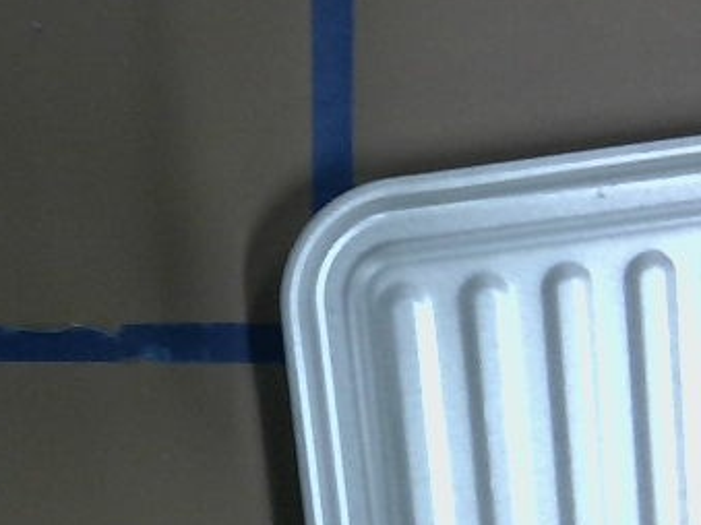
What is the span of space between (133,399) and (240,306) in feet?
0.118

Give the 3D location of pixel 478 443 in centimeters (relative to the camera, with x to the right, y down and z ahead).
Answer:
(3.2, 4.6, 24.4)

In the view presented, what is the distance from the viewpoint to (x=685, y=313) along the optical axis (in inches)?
9.65

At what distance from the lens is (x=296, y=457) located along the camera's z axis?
0.241 m

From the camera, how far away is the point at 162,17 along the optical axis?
23.0cm

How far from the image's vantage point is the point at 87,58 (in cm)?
22.9

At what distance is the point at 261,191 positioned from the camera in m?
0.235

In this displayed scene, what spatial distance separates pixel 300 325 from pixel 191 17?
0.078m

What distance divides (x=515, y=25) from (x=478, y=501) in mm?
118

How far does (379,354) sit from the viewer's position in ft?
0.785

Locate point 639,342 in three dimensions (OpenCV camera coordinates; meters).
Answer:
(0.072, 0.020, 0.245)

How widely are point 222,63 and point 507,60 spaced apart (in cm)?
6.9

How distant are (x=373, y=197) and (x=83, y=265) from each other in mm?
73

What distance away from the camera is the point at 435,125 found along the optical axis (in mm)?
238

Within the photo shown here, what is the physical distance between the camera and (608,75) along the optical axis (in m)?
0.241

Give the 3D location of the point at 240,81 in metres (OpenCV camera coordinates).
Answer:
(-0.026, -0.043, 0.233)

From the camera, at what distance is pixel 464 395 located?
0.242m

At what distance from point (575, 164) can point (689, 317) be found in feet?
0.169
